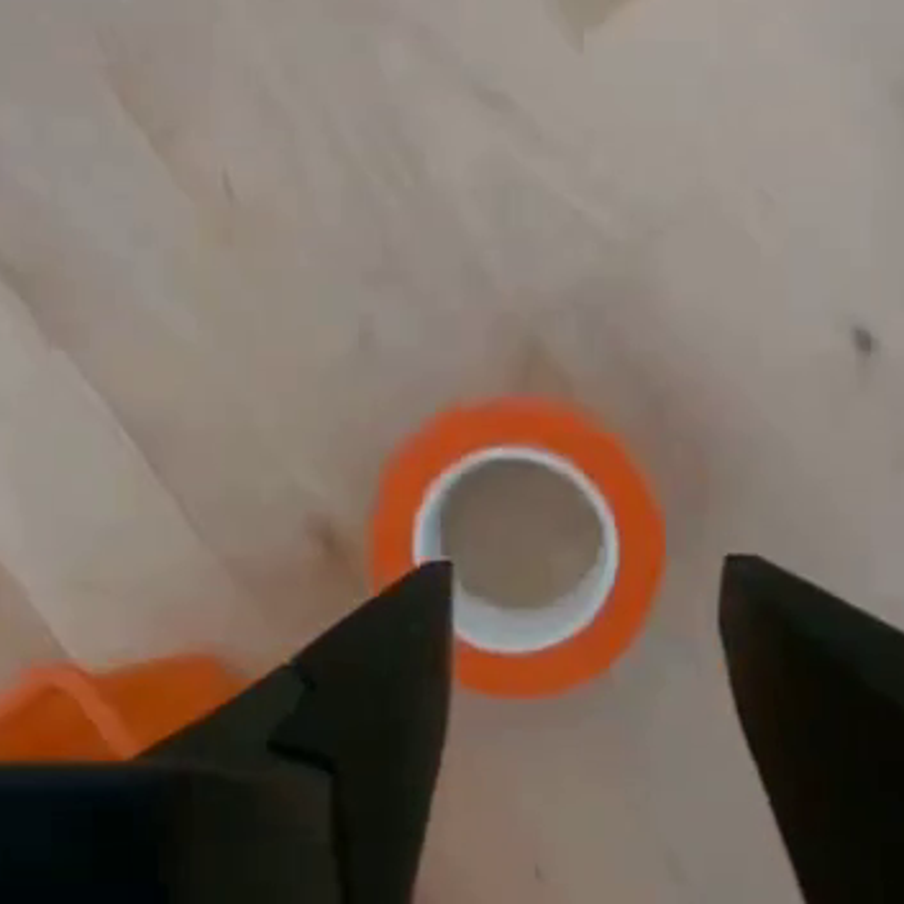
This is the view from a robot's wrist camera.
How would the gripper need to translate, in its own coordinates, for its tips to touch the orange basket at [157, 702]?
(a) left: 8.0 centimetres, up: 5.0 centimetres, forward: 4.0 centimetres (b) right: 8.0 centimetres, up: 5.0 centimetres, forward: 4.0 centimetres (c) left: 8.0 centimetres, down: 5.0 centimetres, forward: 4.0 centimetres (d) right: 8.0 centimetres, down: 5.0 centimetres, forward: 4.0 centimetres
(c) left: 8.0 centimetres, down: 5.0 centimetres, forward: 4.0 centimetres

Would a 3 centimetres advance of the TCP along its approach vector fall short of the orange-red tape roll at [528, 649]?
(a) No (b) Yes
(b) Yes

In the wrist cam view, is the orange-red tape roll at [528, 649] up or down from where the gripper points, and by how much?
(a) up: 4.7 centimetres (b) down: 4.7 centimetres
(b) down: 4.7 centimetres

How far must the arm move sideways so the gripper is aligned with the orange-red tape roll at [528, 649] (cm)?
Left: 0.6 centimetres

